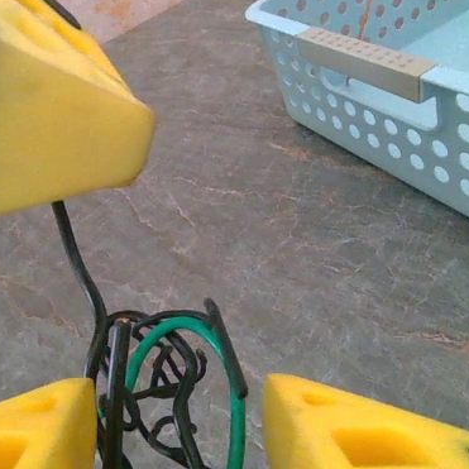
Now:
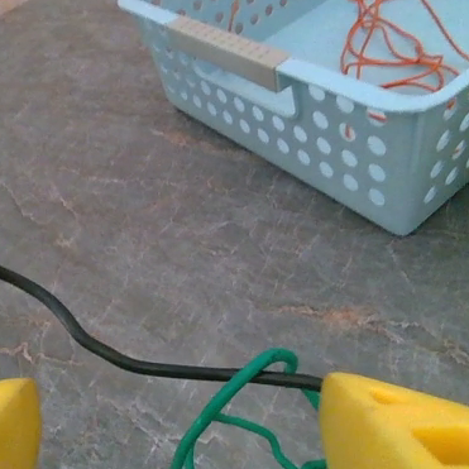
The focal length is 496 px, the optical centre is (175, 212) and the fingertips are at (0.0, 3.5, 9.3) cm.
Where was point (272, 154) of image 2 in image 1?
[402, 171]
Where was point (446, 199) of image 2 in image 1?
out of view
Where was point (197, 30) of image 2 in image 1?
[330, 41]
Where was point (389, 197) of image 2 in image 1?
out of view
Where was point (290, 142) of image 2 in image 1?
[426, 157]
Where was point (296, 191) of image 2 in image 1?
[429, 211]
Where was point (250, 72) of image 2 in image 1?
[389, 82]
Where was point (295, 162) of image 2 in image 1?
[430, 179]
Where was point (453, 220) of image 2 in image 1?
out of view
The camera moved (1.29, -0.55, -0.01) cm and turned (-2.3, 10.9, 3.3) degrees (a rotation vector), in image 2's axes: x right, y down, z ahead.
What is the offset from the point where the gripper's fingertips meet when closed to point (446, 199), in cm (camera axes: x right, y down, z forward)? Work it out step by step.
Same point in image 1: out of view, so can't triangulate
Estimated depth ~ 22.8 cm
Right of the camera = (x - centre x) * depth / focal length = (446 - 175) * 22.8 / 496 = 12.5 cm
Down from the camera = (y - centre y) * depth / focal length = (199 - 212) * 22.8 / 496 = -0.6 cm
From the fingertips = (right, down, depth) - fingertips = (12.5, -0.6, 22.8) - (0.0, 3.5, 9.3) = (12.5, -4.1, 13.5) cm
Would the fingertips close on that exact spot? no
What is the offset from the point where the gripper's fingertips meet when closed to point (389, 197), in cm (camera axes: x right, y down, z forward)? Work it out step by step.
Same point in image 1: out of view, so can't triangulate
Estimated depth ~ 21.2 cm
Right of the camera = (x - centre x) * depth / focal length = (389 - 175) * 21.2 / 496 = 9.1 cm
Down from the camera = (y - centre y) * depth / focal length = (197 - 212) * 21.2 / 496 = -0.6 cm
From the fingertips = (right, down, depth) - fingertips = (9.1, -0.6, 21.2) - (0.0, 3.5, 9.3) = (9.1, -4.1, 11.9) cm
Would the fingertips close on that exact spot? no
